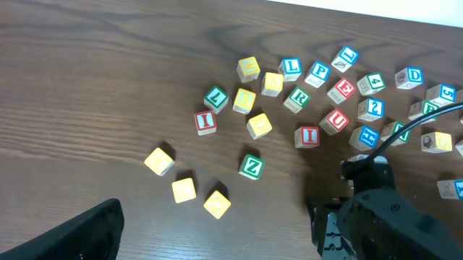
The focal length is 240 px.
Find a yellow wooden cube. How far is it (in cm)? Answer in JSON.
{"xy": [160, 162], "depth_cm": 34.8}
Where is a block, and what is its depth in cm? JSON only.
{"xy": [218, 204], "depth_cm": 34.3}
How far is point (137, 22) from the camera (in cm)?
43.5
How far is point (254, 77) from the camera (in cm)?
41.5
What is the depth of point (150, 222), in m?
0.354
